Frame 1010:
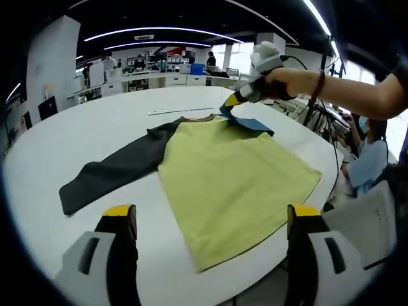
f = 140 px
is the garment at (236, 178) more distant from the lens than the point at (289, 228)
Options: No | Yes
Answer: Yes
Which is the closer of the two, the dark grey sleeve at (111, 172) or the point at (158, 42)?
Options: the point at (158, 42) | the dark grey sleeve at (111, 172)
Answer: the dark grey sleeve at (111, 172)
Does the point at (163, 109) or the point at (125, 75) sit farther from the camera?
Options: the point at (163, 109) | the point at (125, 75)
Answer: the point at (125, 75)
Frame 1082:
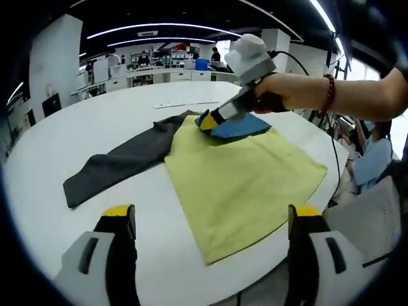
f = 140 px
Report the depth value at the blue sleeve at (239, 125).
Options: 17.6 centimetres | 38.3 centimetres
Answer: 38.3 centimetres
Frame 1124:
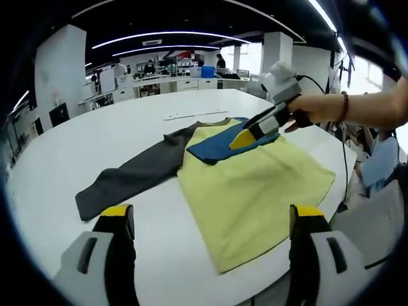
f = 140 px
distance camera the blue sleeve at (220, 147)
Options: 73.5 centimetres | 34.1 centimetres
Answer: 34.1 centimetres
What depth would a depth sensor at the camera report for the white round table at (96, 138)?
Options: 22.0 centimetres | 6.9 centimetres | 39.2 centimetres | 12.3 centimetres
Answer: 39.2 centimetres
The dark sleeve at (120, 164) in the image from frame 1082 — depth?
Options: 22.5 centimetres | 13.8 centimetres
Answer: 22.5 centimetres
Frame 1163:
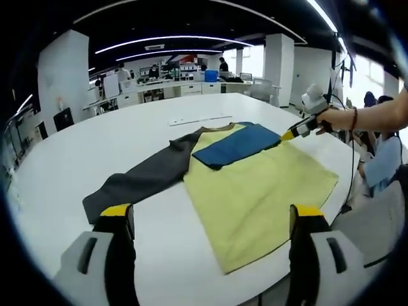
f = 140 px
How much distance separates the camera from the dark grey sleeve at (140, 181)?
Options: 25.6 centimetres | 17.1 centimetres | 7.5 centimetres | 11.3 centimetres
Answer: 25.6 centimetres
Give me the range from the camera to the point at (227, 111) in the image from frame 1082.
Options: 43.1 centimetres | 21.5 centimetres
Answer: 21.5 centimetres
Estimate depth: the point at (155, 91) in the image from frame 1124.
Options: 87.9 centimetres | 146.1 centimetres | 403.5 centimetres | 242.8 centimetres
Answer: 403.5 centimetres
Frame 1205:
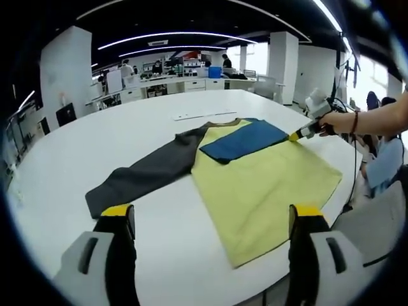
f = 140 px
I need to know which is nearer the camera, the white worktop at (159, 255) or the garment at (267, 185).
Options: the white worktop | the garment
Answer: the white worktop
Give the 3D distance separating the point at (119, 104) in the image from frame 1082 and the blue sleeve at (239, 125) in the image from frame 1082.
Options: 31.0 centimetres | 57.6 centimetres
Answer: 57.6 centimetres
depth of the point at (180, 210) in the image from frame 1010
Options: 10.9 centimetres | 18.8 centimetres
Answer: 18.8 centimetres
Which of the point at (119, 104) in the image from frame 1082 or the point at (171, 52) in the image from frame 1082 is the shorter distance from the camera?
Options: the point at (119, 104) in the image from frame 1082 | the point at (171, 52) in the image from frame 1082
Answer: the point at (119, 104) in the image from frame 1082
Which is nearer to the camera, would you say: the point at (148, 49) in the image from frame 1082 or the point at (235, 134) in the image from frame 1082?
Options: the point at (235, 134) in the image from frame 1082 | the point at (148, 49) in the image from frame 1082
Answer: the point at (235, 134) in the image from frame 1082
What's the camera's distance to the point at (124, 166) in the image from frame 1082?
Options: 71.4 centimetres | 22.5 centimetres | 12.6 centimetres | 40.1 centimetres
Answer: 22.5 centimetres
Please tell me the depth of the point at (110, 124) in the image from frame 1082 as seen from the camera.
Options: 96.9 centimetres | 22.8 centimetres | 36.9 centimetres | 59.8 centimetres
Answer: 36.9 centimetres
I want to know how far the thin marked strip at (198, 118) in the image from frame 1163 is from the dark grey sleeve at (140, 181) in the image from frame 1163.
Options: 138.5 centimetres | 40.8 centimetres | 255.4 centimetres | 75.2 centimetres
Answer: 40.8 centimetres
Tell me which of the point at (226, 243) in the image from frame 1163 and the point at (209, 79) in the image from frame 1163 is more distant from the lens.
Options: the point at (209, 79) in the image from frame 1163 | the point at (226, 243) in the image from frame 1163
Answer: the point at (209, 79) in the image from frame 1163
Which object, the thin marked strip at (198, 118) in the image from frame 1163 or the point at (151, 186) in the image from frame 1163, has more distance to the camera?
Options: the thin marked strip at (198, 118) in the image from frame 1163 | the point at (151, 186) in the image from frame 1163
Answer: the thin marked strip at (198, 118) in the image from frame 1163
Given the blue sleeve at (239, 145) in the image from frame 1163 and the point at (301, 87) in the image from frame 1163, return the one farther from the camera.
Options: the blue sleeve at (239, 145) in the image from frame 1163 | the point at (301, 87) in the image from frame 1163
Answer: the point at (301, 87) in the image from frame 1163
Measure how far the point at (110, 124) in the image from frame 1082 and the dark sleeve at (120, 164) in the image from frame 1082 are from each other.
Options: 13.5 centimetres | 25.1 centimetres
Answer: 25.1 centimetres
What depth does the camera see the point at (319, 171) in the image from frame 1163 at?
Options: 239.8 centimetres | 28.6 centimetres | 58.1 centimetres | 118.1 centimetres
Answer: 28.6 centimetres
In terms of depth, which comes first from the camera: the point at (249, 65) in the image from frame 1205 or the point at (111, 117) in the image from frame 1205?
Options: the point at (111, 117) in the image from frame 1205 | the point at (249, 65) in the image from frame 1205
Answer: the point at (111, 117) in the image from frame 1205
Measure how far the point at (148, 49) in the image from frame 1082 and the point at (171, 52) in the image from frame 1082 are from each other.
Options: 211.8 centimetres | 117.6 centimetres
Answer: 117.6 centimetres
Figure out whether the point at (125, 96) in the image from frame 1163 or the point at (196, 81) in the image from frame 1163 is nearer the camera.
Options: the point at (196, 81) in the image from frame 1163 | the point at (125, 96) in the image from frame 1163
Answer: the point at (125, 96) in the image from frame 1163
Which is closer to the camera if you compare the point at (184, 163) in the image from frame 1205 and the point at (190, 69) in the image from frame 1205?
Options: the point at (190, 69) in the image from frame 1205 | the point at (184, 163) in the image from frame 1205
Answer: the point at (184, 163) in the image from frame 1205
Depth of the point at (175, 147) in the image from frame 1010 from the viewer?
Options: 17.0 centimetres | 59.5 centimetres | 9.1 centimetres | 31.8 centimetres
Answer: 31.8 centimetres
